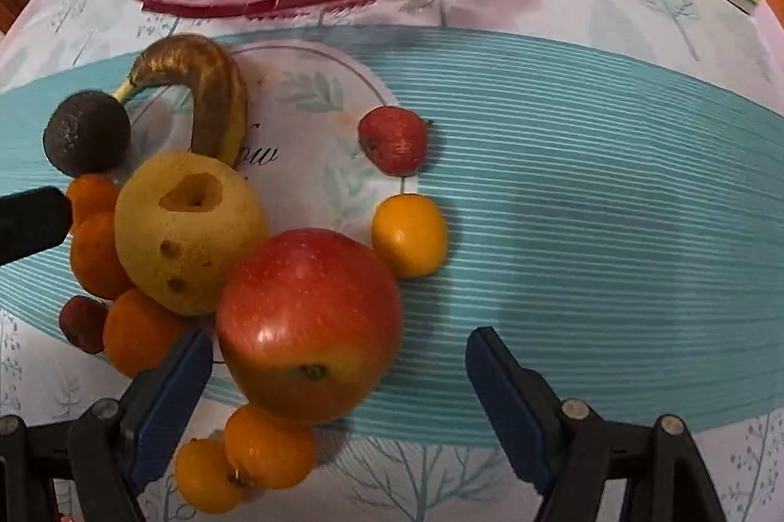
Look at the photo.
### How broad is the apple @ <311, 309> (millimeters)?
59

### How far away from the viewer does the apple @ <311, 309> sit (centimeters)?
11.0

